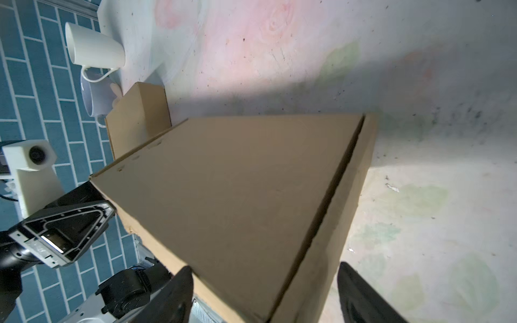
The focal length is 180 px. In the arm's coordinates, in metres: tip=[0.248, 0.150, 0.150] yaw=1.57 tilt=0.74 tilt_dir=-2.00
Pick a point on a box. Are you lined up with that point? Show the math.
Box: at (254, 224)
Going straight down, the gripper lands at: (260, 273)
Offset right in the image ≈ -0.010 m
Offset up in the image ≈ 0.019 m
Image right, in the arm's axes = (cos(yaw), sin(yaw)) = (cos(1.57), sin(1.57)) = (0.001, 1.000)
Image up, in the arm's axes = (-sin(yaw), cos(yaw)) = (-1.000, 0.001)
Move = offset right * image right + offset up * image up = -0.010 * (0.001, 1.000) + 0.019 * (-1.000, 0.001) = (-0.019, -0.010) m
Goal = tip + move = (0.248, 0.150) + (-0.019, -0.010) = (0.229, 0.140) m
Distance to move = sqrt((-0.019)^2 + (-0.010)^2) = 0.021 m
Lined up (within 0.02 m)? 0.021 >= 0.02, so no
